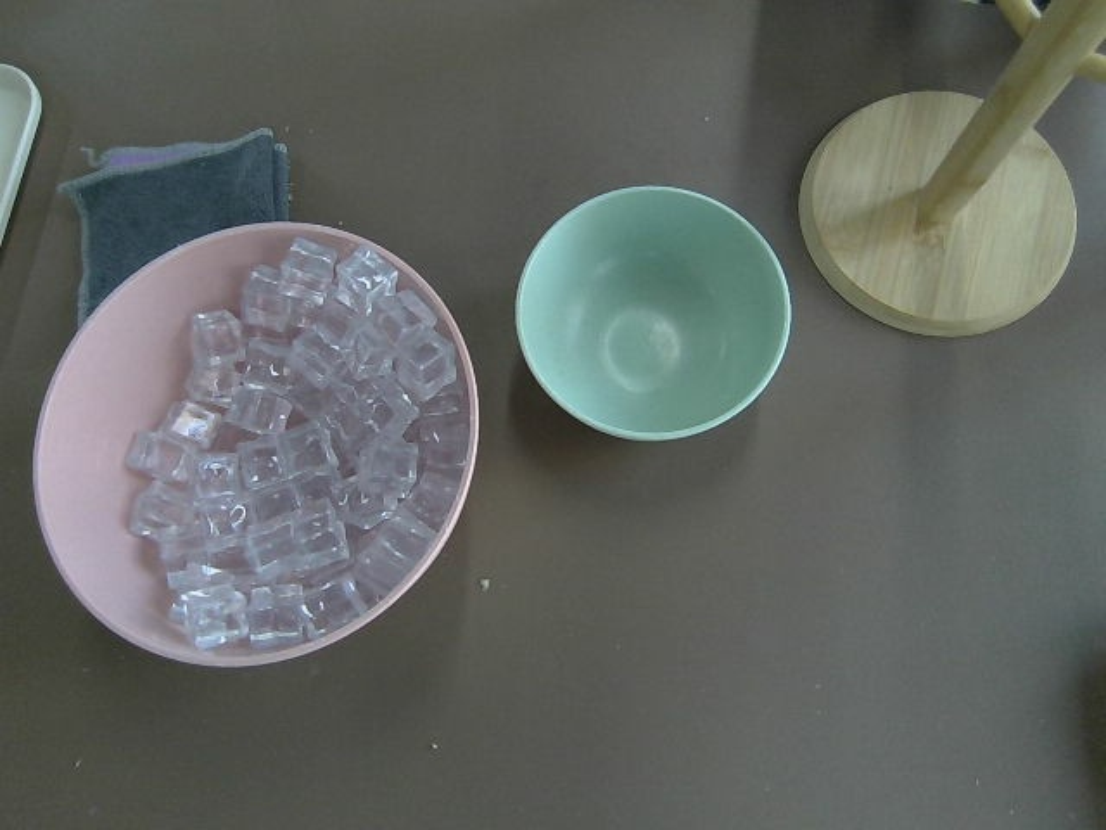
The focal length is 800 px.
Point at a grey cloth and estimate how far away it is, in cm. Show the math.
Pixel: (173, 197)
Endpoints: (81, 238), (289, 205)
Size in the image = √((289 − 81)² + (238 − 205)²) = 211 px
True size ≈ 12.9 cm
Depth = focal length × true size ÷ size in the image = 800 × 12.9 ÷ 211 = 48.9 cm
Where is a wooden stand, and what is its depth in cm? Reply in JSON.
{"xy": [942, 217], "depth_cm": 43.8}
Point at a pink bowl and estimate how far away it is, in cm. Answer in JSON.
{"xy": [76, 431], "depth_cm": 37.1}
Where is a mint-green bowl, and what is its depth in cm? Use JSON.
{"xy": [654, 327], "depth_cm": 43.9}
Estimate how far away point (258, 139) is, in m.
0.49
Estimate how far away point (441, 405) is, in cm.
36.2
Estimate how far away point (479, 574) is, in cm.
42.1
